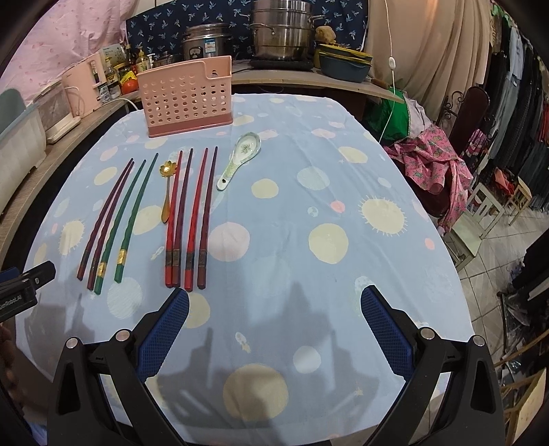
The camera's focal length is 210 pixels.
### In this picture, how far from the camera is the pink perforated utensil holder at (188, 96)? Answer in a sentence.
I'd estimate 322 millimetres.

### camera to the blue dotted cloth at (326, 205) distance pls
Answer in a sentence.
The blue dotted cloth at (326, 205) sits about 258 millimetres away.

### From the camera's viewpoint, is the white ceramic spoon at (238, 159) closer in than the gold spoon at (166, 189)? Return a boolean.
false

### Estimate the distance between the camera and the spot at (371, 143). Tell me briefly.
About 378 millimetres.

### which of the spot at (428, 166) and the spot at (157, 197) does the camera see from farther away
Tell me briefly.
the spot at (428, 166)

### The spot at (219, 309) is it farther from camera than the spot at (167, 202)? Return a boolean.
false

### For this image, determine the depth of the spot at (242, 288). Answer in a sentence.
That's 190 millimetres.

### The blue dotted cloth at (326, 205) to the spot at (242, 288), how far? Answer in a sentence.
I'd say 143 millimetres.

